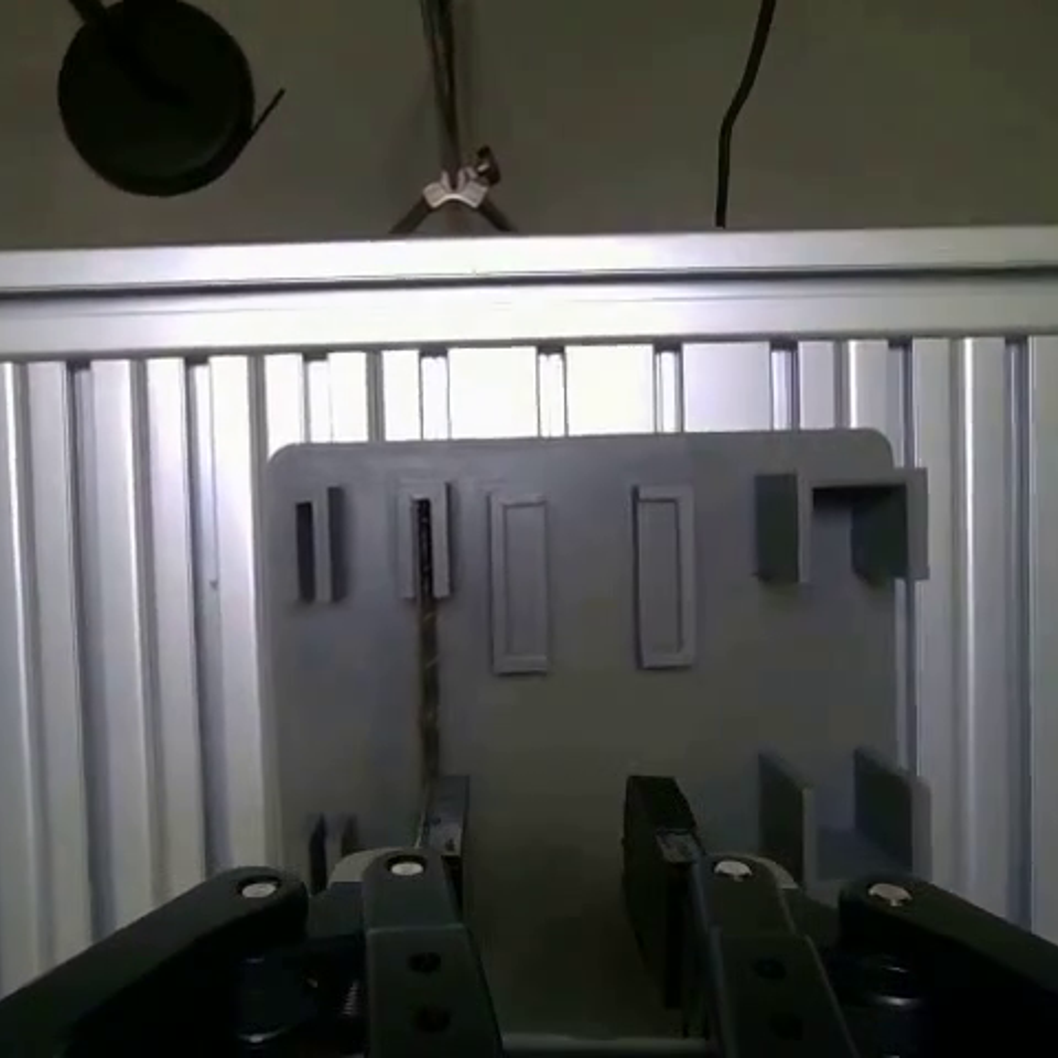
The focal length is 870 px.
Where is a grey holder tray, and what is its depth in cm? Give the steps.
Pixel: (664, 605)
Edge pixels: (269, 744), (893, 729)
Span in the image = √((893 - 269)² + (744 - 729)²) = 624 px
Real span ≈ 20.8 cm
Depth = focal length · real span / span in the image = 870 · 20.8 / 624 = 29.0 cm
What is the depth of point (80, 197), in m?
1.087
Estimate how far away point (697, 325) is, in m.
0.292
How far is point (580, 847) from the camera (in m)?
0.290
